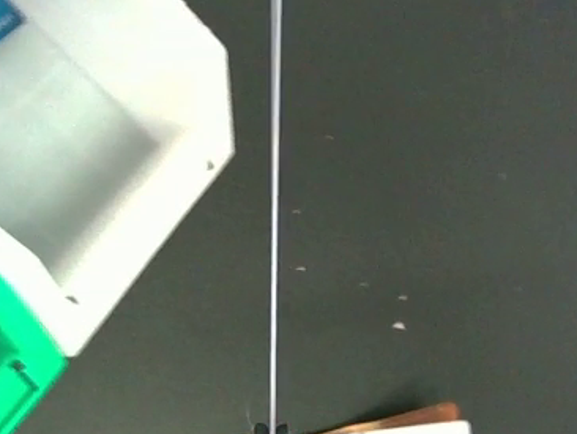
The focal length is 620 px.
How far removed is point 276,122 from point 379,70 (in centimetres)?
9.8

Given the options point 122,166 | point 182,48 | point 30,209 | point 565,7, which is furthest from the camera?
point 565,7

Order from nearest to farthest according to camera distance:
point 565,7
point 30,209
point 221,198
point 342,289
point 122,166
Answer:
point 30,209
point 122,166
point 221,198
point 342,289
point 565,7

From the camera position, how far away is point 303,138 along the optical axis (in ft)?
1.185

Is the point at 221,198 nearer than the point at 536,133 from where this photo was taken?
Yes

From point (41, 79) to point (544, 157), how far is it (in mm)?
380

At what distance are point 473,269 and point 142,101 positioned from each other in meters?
0.255

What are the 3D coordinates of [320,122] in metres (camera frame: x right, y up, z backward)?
(0.019, 0.055, -0.371)

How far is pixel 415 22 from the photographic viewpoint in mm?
433

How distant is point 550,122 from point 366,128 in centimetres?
19.9

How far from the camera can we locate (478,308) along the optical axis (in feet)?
1.386

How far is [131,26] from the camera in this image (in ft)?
0.813

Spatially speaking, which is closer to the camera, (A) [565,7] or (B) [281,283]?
(B) [281,283]

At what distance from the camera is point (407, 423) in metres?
0.363

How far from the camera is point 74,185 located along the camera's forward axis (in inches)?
10.95

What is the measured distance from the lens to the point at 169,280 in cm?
30.0

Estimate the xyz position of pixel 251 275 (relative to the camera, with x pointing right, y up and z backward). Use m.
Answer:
(-0.020, -0.031, -0.327)

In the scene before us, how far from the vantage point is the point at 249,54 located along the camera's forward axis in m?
0.350

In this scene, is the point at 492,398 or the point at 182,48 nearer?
the point at 182,48

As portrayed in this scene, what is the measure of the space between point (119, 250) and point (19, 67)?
0.099 m

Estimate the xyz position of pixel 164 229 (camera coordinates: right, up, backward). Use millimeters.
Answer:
(-53, -6, -265)

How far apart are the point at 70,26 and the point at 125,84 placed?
0.108ft

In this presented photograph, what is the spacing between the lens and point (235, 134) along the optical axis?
33.5 cm
